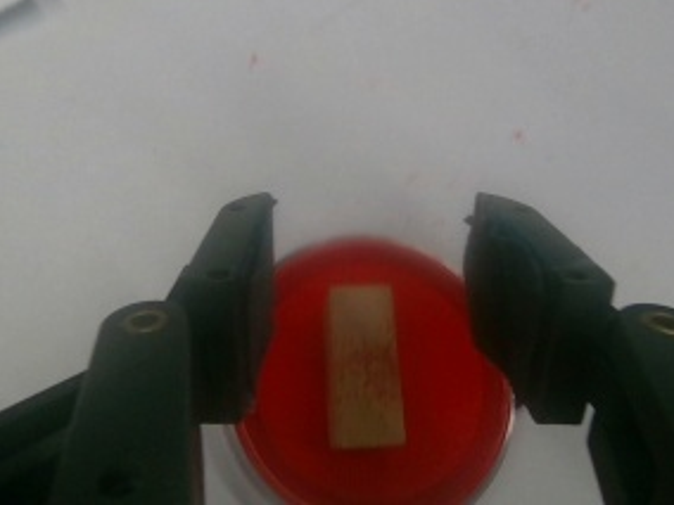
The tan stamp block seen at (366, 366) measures 15 mm across.
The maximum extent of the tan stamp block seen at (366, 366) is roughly 35 mm.
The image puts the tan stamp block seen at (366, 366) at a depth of 113 mm.
